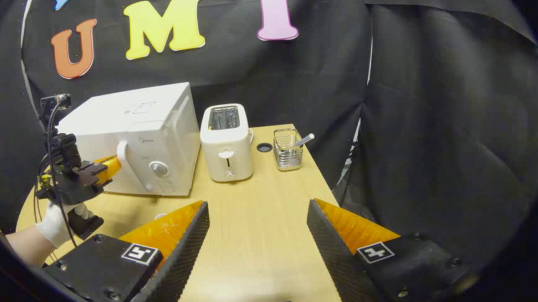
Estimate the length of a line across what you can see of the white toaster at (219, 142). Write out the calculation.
Real size ≈ 12.7 cm
Endpoints: (201, 142), (252, 142)
Size in pixels = 252 − 201 = 51 px
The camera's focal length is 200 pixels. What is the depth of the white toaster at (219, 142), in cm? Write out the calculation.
Distance from the camera = focal length × real size ÷ size in pixels = 200 × 12.7 ÷ 51 = 49.8 cm
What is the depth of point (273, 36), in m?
0.714
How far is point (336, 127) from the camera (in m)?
0.955
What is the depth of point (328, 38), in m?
0.723
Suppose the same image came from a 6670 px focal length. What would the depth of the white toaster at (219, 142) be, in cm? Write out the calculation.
Distance from the camera = focal length × real size ÷ size in pixels = 6670 × 12.7 ÷ 51 = 1661.0 cm
